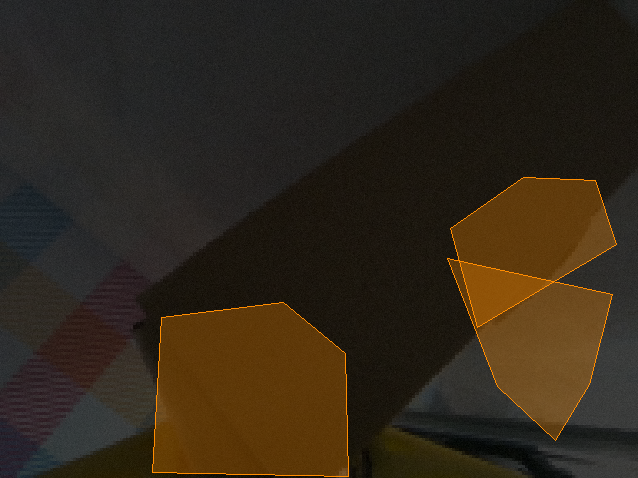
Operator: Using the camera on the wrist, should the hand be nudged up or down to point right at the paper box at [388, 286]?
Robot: up
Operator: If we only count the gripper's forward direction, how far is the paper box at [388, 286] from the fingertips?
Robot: 0.009 meters
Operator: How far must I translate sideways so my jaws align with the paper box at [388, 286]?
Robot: 0.022 meters to the right
